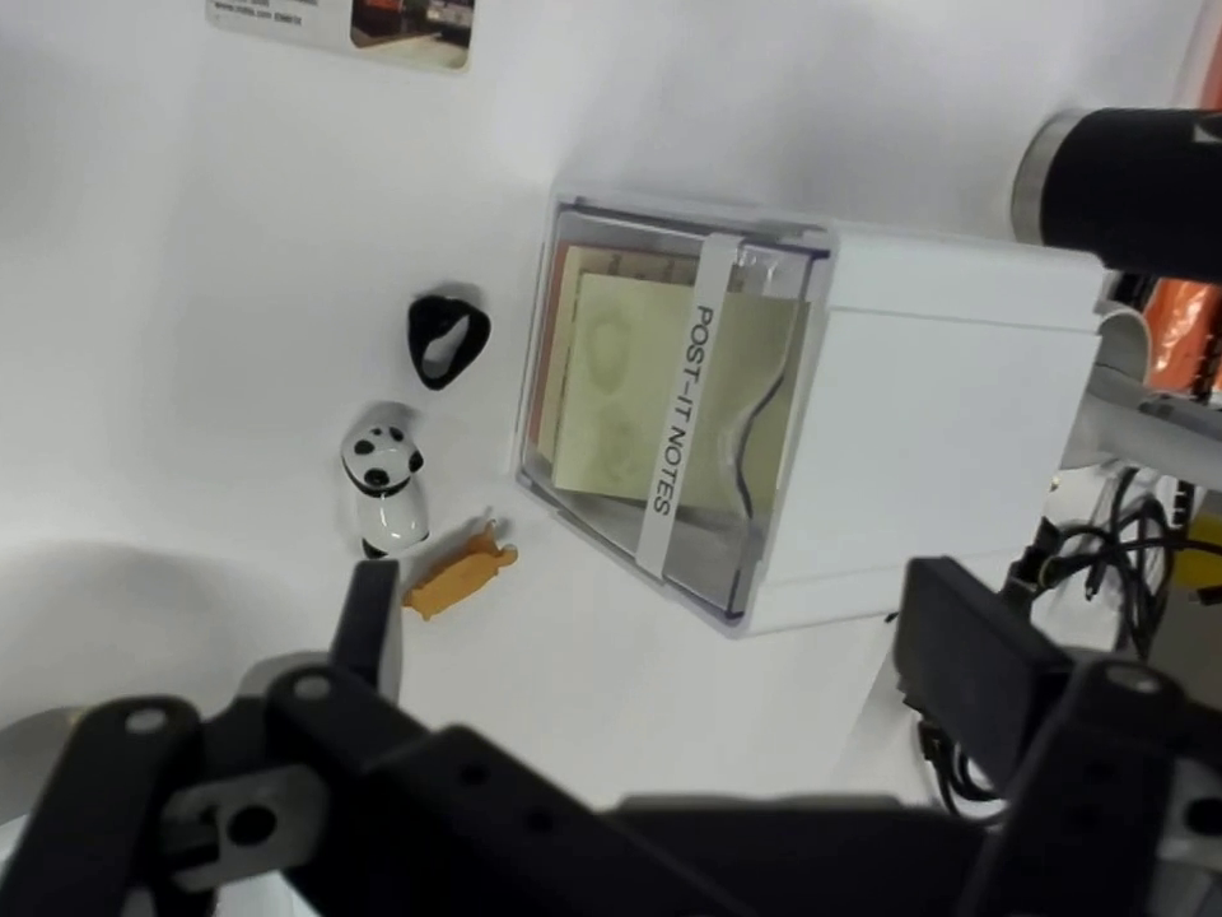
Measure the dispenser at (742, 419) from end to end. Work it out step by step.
True span ≈ 17.5 cm
Edges: (523, 387), (1057, 466)
Span in pixels = √((1057 - 523)² + (466 - 387)²) = 540 px
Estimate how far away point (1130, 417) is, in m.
0.428
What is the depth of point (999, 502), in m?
0.282
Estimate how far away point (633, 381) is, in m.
0.285
